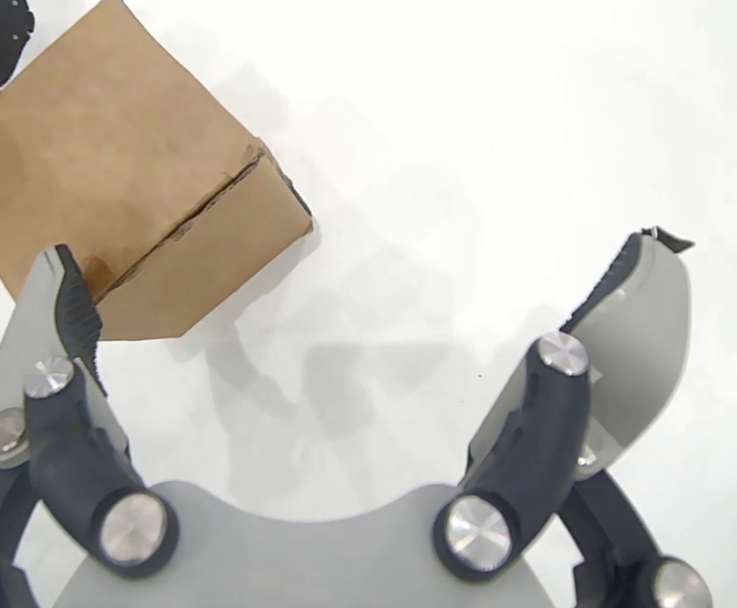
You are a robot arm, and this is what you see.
Operator: Give me the depth of the surface at (411, 483). A rough figure will do.
Robot: about 190 mm
Operator: how far away is the surface at (367, 160) from the surface at (86, 466)
A rough figure will do.
Robot: about 160 mm
Operator: What depth does the camera see the surface at (367, 160) at? A rough figure will do.
Robot: about 196 mm
Operator: Find the distance between the surface at (115, 318) and the camera. A rough figure will do.
Robot: about 137 mm
Operator: Quick one: depth of the surface at (51, 181)? A rough figure will do.
Robot: about 120 mm
